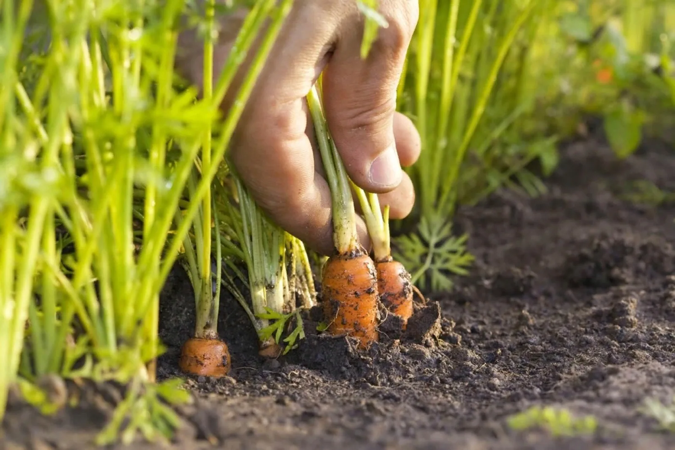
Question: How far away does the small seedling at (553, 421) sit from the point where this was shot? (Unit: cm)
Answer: ~32.7 centimetres

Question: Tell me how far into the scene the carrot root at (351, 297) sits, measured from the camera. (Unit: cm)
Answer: ~42.3 centimetres

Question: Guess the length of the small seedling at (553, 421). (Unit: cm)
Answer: ~2.5 centimetres

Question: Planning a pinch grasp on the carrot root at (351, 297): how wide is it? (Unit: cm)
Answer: ~2.0 centimetres

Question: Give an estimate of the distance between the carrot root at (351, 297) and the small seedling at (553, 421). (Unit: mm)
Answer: ~115 millimetres

